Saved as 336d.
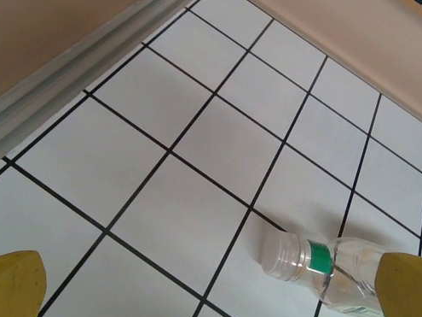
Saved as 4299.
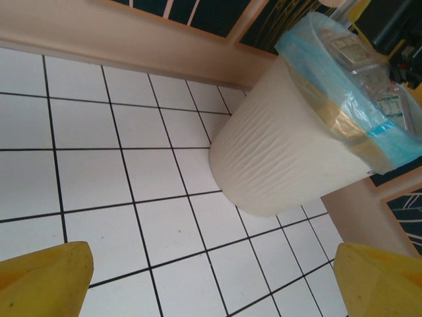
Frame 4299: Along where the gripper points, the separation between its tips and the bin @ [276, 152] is 0.297 m.
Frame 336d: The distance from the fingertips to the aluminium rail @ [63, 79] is 0.300 m.
